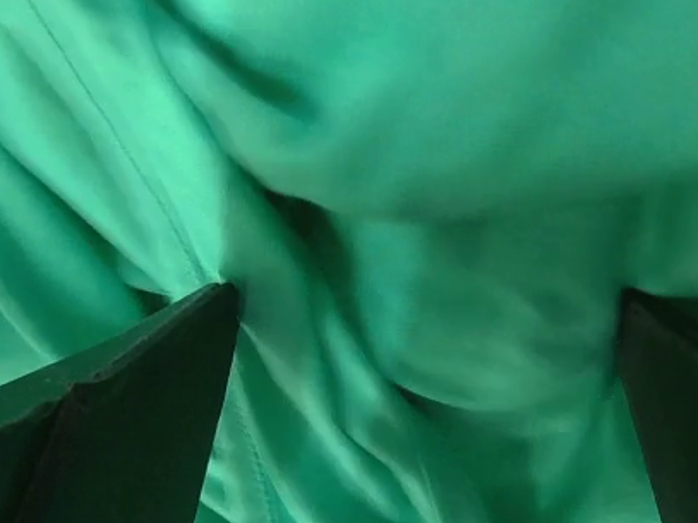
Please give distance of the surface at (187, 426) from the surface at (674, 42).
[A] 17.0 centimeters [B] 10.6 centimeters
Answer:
[B]
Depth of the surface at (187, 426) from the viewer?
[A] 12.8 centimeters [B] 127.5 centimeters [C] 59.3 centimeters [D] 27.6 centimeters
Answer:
[A]
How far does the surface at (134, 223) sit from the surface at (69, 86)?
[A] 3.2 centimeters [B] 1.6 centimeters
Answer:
[A]
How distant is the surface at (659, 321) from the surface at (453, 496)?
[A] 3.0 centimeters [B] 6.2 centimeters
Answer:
[B]
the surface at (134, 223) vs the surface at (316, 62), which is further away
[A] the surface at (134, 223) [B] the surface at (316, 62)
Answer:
[A]
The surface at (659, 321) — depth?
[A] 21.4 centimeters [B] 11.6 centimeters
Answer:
[B]
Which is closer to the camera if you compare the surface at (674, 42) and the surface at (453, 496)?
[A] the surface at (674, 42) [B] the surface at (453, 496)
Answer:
[A]
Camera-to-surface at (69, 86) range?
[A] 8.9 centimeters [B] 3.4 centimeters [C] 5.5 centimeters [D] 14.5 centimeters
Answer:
[D]
